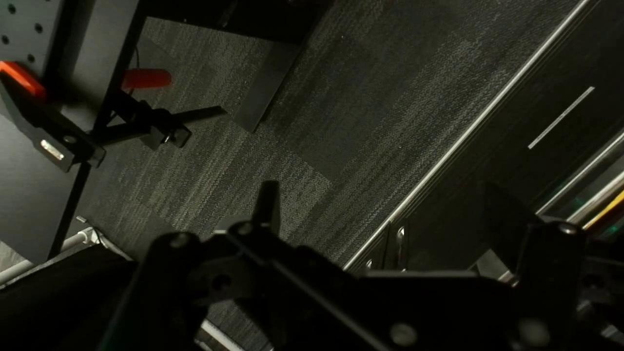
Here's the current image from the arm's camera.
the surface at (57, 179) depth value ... 35.2 centimeters
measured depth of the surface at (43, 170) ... 35.2 centimeters
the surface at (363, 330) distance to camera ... 7.0 centimeters
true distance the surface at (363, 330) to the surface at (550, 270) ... 5.2 centimeters
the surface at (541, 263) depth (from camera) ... 9.1 centimeters
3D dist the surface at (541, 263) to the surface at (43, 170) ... 41.7 centimeters
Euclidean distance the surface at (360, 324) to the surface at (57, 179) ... 38.4 centimeters
